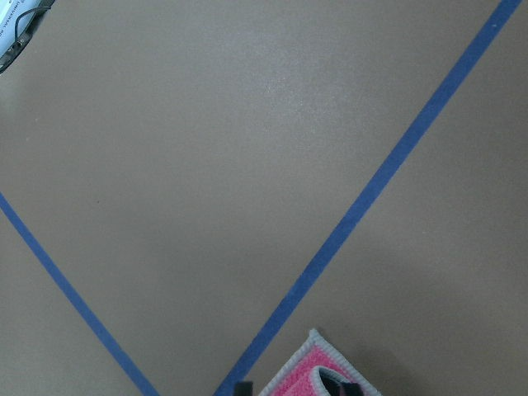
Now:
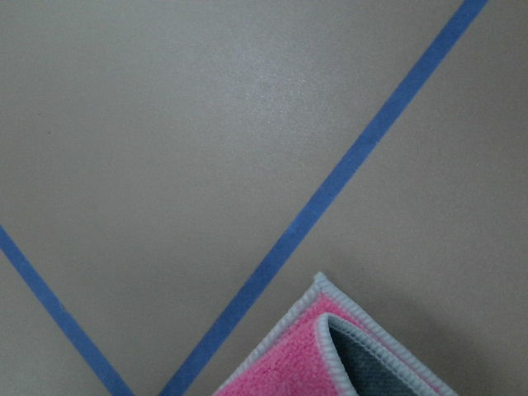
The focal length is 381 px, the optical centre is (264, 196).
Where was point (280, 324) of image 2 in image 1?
[284, 368]
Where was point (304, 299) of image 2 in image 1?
[301, 350]
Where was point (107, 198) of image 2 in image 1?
[148, 260]
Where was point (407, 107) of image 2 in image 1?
[379, 194]
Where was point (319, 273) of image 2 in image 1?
[313, 329]
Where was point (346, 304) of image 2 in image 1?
[334, 354]
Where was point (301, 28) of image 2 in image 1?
[295, 120]
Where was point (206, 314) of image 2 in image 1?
[229, 358]
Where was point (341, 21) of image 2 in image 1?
[327, 116]
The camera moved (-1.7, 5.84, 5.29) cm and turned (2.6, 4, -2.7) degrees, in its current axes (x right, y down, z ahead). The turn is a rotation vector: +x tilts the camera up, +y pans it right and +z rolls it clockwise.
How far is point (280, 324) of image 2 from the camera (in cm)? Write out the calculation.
Same point in image 1: (284, 368)
Lens distortion: small
Corrected for the turn = (284, 368) rotated by (-2.6, -4, 2.7) degrees = (249, 389)
Shift in y = 389 - 324 = 65 px
Pixels from centre = 389 - 196 = 193 px
Depth = (focal length * move down - pixels from centre * move ahead) / shift = (381 * 5.84 - 193 * 5.29) / 65 = (2225.04 - 1020.97) / 65 = 1204.07 / 65 = 18.5 cm
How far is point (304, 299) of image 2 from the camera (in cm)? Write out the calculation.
Same point in image 1: (301, 350)
Lens distortion: small
Corrected for the turn = (301, 350) rotated by (-2.6, -4, 2.7) degrees = (267, 371)
Shift in y = 371 - 299 = 72 px
Pixels from centre = 371 - 196 = 175 px
Depth = (focal length * move down - pixels from centre * move ahead) / shift = (381 * 5.84 - 175 * 5.29) / 72 = (2225.04 - 925.75) / 72 = 1299.29 / 72 = 18.0 cm
